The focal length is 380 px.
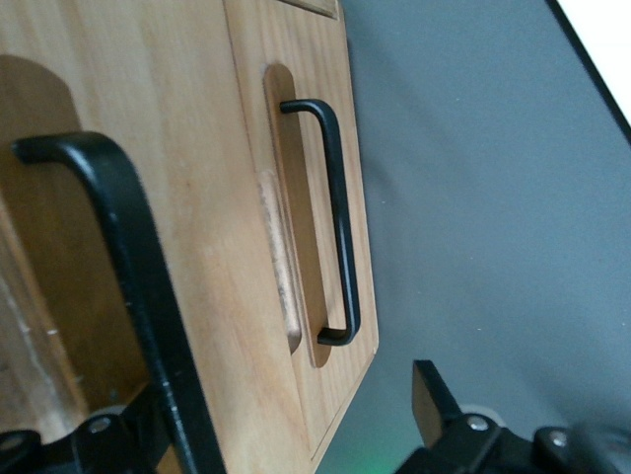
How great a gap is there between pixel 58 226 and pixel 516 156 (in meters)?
0.311

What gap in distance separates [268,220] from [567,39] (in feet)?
0.804

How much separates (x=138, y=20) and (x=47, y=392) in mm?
133

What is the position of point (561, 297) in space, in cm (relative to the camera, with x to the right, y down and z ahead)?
(21.0, 5.3, 32.8)

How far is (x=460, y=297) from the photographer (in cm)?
37.0

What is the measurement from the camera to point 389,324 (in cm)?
41.8

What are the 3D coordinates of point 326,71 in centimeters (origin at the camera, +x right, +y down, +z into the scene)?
(0.5, -12.8, 29.1)

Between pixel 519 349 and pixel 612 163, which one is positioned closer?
pixel 612 163

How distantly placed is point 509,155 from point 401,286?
162 mm

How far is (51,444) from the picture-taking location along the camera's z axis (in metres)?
0.100

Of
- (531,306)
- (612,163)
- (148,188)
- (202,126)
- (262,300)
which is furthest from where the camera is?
(531,306)

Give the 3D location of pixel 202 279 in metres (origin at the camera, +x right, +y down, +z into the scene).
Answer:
(-0.054, 0.019, 0.174)

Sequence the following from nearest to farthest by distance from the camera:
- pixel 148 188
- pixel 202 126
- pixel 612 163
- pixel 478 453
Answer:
pixel 478 453 → pixel 148 188 → pixel 202 126 → pixel 612 163

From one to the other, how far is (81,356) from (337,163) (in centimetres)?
16.6

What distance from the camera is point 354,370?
35.3cm

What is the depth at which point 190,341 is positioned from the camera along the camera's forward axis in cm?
16.8

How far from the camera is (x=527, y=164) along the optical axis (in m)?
0.303

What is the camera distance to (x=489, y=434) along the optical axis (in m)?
0.091

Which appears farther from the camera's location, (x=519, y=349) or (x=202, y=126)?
(x=519, y=349)

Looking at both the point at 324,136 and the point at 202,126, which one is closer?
the point at 202,126

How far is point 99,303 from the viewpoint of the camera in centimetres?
12.4

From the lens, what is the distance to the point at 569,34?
26.3 centimetres

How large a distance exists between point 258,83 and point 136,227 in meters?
0.139
